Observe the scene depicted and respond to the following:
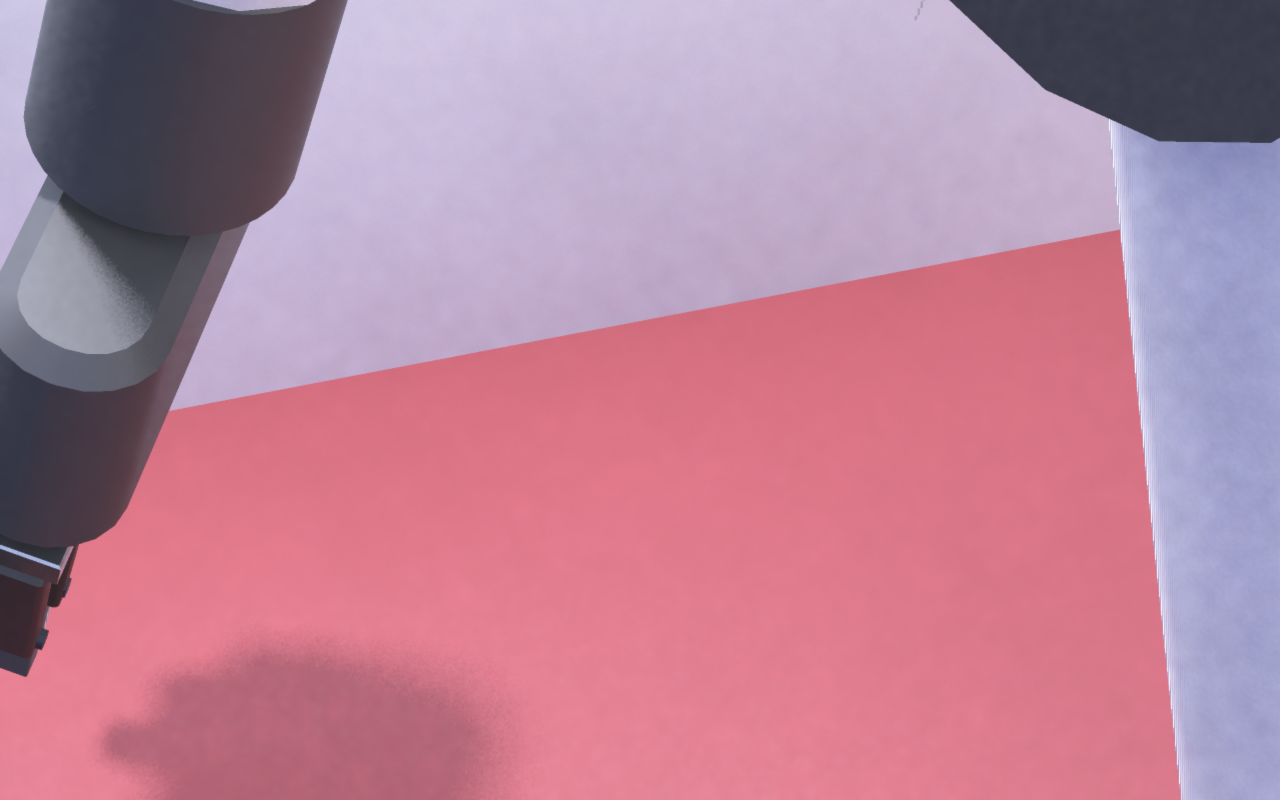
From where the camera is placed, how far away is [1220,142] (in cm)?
46.2

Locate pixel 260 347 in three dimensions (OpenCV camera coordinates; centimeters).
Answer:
(-10.2, -1.4, 96.9)

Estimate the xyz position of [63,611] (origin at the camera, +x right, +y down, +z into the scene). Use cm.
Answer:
(-14.8, 5.4, 92.3)

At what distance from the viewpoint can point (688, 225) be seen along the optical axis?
3.207 feet

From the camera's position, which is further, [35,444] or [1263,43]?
[35,444]

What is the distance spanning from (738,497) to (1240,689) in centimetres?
42.9

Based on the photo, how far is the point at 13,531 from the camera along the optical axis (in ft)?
2.322

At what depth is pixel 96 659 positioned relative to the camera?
0.910 m

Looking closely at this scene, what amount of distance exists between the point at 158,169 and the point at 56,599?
12.8 centimetres

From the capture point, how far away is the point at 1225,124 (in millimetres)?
442

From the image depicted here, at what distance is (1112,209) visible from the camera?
3.322 ft

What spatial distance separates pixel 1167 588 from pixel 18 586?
288 millimetres

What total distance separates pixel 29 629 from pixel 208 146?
128mm

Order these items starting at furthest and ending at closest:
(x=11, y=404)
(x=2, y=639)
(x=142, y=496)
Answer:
1. (x=142, y=496)
2. (x=2, y=639)
3. (x=11, y=404)

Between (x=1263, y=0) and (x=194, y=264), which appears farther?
(x=194, y=264)

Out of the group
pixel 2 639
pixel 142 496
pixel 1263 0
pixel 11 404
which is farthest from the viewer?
pixel 142 496

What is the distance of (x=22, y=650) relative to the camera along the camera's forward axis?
75.8cm

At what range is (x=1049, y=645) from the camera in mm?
903

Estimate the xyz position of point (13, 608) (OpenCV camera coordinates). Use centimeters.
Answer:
(-12.9, 4.3, 74.3)

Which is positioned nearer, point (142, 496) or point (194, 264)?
point (194, 264)

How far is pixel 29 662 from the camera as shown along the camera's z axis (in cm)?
78.9

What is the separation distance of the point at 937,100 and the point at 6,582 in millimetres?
337
